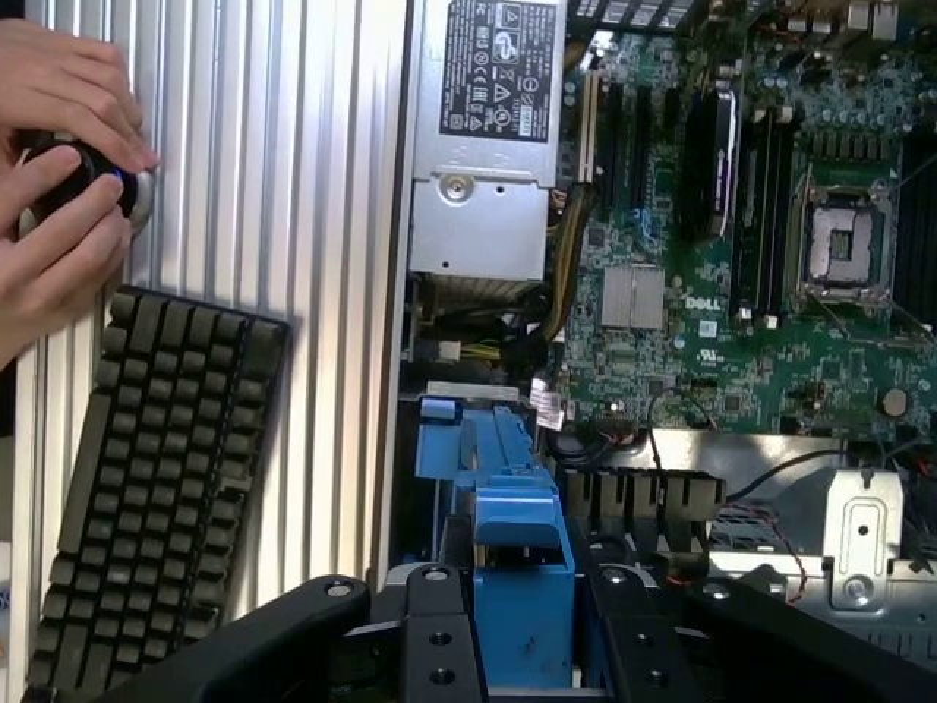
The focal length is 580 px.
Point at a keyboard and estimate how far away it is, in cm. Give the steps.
Location: (161, 484)
Opposite edges: (70, 491), (238, 531)
Size in pixels = √((238 - 70)² + (531 - 491)²) = 173 px
Actual size ≈ 11.9 cm
Depth = focal length × actual size / size in pixels = 580 × 11.9 / 173 = 39.9 cm
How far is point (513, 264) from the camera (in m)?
0.270
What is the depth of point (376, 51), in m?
0.434
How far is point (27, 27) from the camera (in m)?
0.399
